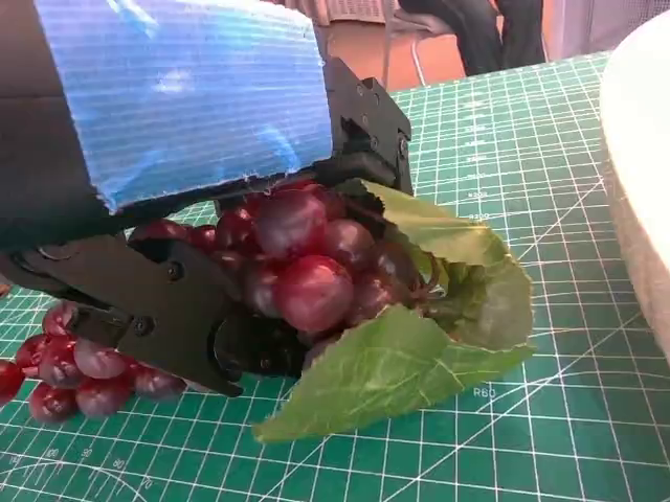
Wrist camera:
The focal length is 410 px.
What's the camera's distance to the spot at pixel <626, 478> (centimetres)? 9.6 centimetres
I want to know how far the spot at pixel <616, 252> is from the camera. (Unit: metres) 0.143 metres
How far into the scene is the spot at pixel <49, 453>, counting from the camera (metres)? 0.149 metres
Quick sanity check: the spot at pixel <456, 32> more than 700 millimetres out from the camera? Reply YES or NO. YES
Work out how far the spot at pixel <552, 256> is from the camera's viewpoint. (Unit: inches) 5.9 inches
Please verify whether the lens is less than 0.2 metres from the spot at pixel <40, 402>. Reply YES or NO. YES
